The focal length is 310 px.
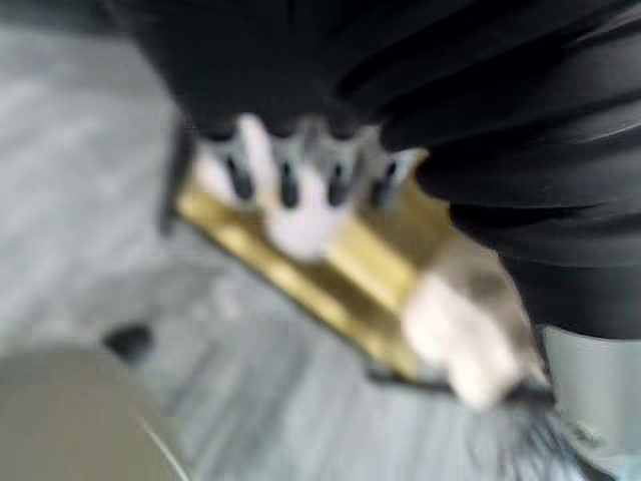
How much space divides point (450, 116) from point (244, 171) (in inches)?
3.72

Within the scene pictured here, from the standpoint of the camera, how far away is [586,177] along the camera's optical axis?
0.07 m

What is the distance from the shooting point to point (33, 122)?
0.50 m

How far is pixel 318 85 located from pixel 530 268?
0.09 metres

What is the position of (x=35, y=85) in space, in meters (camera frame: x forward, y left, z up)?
(0.508, 0.478, 0.283)

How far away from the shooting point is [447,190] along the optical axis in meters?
0.09

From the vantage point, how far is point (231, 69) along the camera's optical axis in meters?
0.08

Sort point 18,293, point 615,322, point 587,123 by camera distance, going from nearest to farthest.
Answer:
point 587,123, point 615,322, point 18,293

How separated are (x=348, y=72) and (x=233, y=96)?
3.8cm

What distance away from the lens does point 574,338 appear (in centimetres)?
11.4

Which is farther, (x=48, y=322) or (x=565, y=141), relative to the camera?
(x=48, y=322)

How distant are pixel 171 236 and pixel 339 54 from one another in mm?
573

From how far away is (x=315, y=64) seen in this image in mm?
72

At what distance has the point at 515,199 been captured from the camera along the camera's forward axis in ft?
0.26

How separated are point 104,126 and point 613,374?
70.6 cm

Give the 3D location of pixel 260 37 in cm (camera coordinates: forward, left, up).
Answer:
(6.7, 1.4, 4.7)

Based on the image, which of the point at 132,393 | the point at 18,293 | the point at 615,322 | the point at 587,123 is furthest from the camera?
the point at 18,293

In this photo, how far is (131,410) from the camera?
220 millimetres

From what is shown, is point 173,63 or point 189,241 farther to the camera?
point 189,241

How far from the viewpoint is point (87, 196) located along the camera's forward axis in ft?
1.69

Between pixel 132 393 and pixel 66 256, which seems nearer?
pixel 132 393

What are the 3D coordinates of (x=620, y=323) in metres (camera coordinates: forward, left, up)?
(0.102, -0.096, -0.021)
